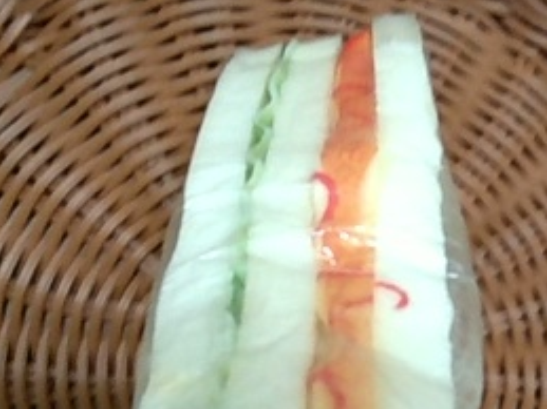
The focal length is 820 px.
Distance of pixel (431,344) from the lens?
5.2 inches

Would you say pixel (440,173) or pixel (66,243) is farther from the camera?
pixel (66,243)

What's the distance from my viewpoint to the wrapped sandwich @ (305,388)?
4.9 inches

